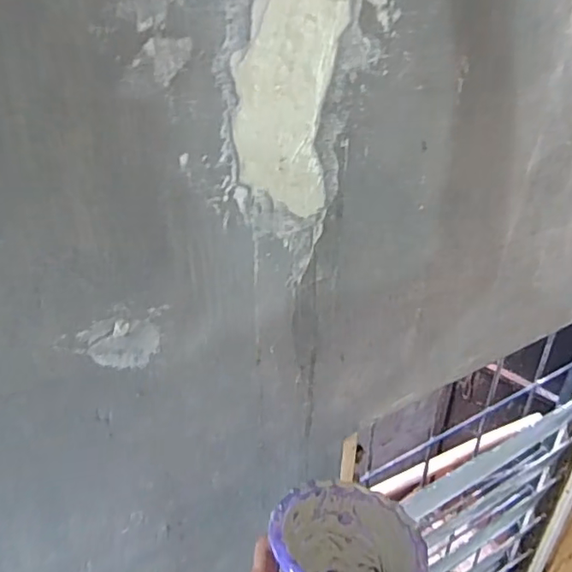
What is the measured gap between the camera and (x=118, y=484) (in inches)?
16.90

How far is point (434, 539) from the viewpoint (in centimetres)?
125.1

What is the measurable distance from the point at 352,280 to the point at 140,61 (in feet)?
0.77

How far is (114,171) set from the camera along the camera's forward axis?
31.2 cm

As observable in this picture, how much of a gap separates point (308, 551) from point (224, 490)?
0.303ft

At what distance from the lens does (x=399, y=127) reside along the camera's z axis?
0.40 metres

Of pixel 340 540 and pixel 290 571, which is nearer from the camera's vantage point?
pixel 290 571

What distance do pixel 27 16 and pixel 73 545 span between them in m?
0.36

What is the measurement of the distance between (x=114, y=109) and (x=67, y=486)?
261mm

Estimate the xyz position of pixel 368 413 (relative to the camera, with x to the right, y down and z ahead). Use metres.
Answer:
(0.085, 0.129, 0.560)

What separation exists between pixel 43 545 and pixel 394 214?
14.18 inches

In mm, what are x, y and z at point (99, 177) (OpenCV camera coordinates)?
(-98, -58, 309)

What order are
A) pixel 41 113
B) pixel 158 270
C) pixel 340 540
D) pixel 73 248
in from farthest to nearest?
pixel 340 540 > pixel 158 270 > pixel 73 248 > pixel 41 113

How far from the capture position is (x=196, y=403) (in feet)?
1.42

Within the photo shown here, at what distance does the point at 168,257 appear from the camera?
355 millimetres

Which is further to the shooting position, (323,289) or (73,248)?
(323,289)

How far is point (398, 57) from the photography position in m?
0.37

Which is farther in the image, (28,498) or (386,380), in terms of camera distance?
(386,380)

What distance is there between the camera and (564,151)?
517 millimetres

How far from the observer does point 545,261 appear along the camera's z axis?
0.60m

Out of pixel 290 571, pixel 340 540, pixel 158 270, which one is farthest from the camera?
pixel 340 540

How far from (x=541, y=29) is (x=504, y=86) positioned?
0.162 ft

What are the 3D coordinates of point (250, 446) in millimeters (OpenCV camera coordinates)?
(-29, 139, 487)
